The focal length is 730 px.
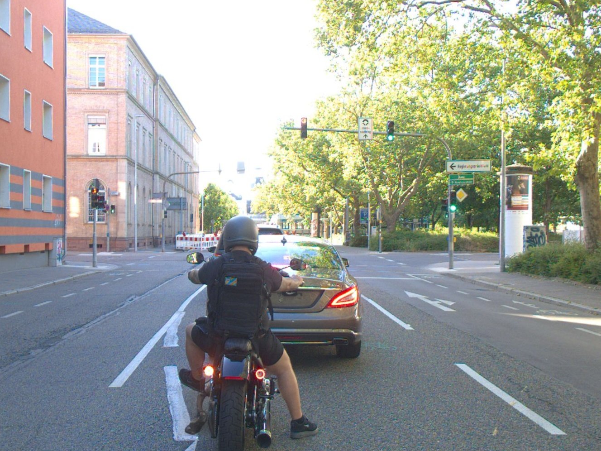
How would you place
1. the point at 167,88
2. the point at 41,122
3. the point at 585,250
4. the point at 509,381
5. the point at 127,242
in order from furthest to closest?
1. the point at 167,88
2. the point at 127,242
3. the point at 41,122
4. the point at 585,250
5. the point at 509,381

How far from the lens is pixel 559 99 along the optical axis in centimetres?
2083

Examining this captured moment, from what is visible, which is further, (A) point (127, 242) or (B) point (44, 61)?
(A) point (127, 242)

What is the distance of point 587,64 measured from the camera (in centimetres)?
1793

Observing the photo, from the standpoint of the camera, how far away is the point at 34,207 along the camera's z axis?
2666 centimetres

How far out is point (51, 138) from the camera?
29146 millimetres

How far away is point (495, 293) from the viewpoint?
64.6ft

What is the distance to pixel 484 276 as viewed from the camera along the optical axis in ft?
81.5

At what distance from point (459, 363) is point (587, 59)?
11.9 metres

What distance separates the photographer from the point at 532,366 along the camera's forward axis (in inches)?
341

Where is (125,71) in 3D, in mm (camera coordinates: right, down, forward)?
(-11563, -9669, 47804)

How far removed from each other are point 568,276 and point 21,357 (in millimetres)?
16944

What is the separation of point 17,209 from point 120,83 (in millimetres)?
24553

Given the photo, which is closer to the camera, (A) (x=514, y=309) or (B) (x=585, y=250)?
(A) (x=514, y=309)

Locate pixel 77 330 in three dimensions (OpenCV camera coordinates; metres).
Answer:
(-3.52, 1.58, 11.38)

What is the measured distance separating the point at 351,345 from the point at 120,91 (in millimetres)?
42008

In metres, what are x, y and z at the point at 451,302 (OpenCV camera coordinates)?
(3.34, 1.63, 16.32)

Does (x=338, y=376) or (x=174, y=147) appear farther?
(x=174, y=147)

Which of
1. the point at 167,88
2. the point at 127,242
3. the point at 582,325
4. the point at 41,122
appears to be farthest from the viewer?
the point at 167,88

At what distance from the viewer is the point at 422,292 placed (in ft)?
61.4

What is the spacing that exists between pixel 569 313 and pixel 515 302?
2.32 m

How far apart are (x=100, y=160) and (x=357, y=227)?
35.8 m

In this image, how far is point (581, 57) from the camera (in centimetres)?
1821
